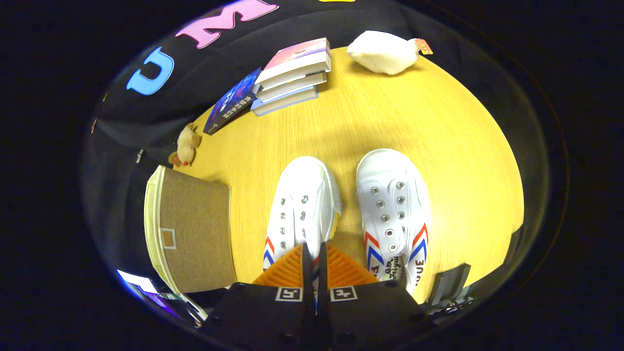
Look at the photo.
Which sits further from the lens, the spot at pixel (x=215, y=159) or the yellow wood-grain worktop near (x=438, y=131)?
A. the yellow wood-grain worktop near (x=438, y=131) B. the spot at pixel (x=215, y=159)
B
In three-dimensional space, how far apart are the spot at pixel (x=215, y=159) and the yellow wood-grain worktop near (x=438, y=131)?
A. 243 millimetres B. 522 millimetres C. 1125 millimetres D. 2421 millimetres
B
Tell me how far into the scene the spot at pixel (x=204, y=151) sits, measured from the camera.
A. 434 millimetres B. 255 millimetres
A
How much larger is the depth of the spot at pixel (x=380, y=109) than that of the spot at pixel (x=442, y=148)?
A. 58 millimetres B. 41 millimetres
A
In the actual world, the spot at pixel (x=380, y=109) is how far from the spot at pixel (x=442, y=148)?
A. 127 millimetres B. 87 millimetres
A
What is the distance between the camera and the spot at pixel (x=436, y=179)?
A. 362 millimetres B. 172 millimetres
B
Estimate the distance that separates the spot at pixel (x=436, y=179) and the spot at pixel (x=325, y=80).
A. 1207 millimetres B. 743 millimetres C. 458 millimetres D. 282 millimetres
D
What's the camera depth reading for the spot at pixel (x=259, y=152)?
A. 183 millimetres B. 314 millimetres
B
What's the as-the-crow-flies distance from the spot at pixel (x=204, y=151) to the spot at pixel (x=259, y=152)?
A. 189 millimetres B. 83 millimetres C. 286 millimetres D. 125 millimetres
C
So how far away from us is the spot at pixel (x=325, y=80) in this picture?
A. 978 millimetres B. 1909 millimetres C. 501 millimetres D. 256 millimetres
D
